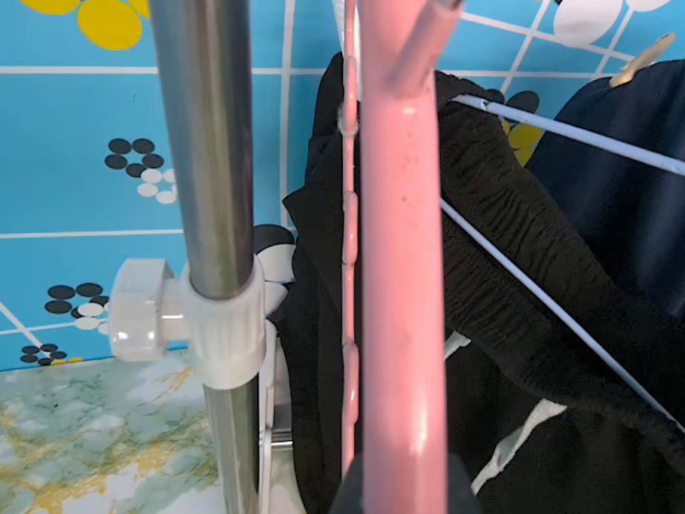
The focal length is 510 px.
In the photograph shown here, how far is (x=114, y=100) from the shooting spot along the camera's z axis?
0.343m

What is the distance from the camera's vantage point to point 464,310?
23.6 cm

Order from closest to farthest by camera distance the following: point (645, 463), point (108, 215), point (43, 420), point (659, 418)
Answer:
point (659, 418)
point (645, 463)
point (108, 215)
point (43, 420)

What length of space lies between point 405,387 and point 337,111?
0.283 meters

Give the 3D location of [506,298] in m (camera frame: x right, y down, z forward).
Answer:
(0.078, 0.017, 0.233)

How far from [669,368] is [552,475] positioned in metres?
0.081

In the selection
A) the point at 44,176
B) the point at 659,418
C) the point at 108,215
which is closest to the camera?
the point at 659,418

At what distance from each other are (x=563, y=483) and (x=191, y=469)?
14.77 inches

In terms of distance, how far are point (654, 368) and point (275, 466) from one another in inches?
15.79

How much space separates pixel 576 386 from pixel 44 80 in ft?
1.113

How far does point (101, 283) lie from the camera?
0.485 metres

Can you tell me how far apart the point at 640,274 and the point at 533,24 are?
0.184 meters

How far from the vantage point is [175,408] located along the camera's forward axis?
0.554 m

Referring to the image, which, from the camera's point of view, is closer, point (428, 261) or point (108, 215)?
point (428, 261)

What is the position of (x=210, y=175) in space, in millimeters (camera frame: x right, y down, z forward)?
(-31, -19, 124)

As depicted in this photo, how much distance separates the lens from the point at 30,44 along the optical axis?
304mm

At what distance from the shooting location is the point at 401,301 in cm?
7.3

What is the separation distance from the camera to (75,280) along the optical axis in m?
0.476

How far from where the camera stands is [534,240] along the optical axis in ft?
0.773

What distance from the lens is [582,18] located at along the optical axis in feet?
1.150

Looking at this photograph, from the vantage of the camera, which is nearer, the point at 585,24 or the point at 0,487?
the point at 585,24

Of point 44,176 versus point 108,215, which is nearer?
point 44,176

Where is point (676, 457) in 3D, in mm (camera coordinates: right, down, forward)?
(123, 68, 182)
